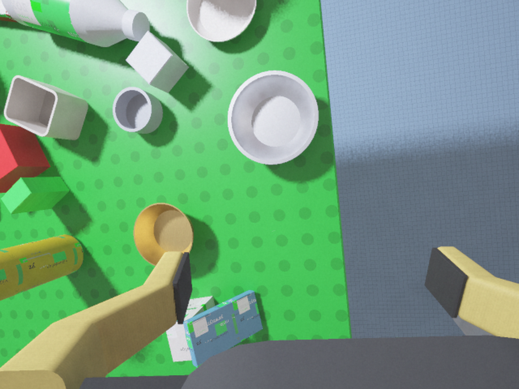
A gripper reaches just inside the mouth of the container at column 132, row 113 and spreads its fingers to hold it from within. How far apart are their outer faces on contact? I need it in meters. 0.044
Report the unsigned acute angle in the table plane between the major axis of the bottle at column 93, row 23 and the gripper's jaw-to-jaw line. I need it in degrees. 19
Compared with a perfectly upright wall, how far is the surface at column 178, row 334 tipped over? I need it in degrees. 90
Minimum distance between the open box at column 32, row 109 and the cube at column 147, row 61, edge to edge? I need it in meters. 0.094
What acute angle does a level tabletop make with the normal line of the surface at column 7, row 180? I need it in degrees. 1
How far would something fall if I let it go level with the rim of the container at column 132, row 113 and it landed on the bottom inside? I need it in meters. 0.019
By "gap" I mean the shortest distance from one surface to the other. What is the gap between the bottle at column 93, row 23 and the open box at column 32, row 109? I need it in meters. 0.060
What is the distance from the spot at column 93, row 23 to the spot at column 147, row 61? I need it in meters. 0.069
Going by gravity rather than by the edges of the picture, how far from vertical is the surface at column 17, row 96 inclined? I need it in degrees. 0
